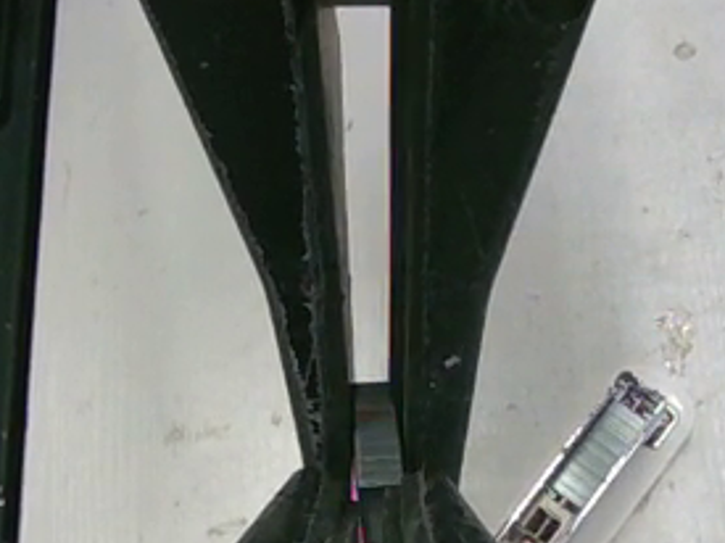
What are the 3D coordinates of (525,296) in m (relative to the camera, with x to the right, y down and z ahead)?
(0.053, 0.009, 0.372)

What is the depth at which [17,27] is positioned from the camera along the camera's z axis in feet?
1.541

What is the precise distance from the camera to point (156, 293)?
0.412m

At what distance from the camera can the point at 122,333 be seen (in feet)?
1.346

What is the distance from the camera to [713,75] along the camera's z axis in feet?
1.252

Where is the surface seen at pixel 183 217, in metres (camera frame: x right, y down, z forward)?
(-0.065, -0.019, 0.420)

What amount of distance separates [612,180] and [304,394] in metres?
0.254

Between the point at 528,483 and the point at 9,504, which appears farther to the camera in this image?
the point at 9,504

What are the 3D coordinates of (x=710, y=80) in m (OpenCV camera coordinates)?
(0.115, -0.063, 0.381)

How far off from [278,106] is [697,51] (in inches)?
11.53

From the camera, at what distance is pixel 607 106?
388 mm

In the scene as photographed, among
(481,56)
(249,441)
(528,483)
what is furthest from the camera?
(249,441)

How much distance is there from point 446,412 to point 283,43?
51 mm

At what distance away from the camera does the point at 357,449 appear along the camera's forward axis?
5.86 inches

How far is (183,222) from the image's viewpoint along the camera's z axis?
1.376 feet

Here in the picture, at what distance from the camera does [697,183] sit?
36.9cm

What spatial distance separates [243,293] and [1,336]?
9.5cm

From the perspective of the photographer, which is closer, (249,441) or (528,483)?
(528,483)

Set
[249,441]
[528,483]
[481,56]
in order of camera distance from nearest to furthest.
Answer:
1. [481,56]
2. [528,483]
3. [249,441]

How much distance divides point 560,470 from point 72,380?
0.183 meters

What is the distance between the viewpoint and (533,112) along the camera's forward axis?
124 millimetres

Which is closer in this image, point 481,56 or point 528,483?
point 481,56

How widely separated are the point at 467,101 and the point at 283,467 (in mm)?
267
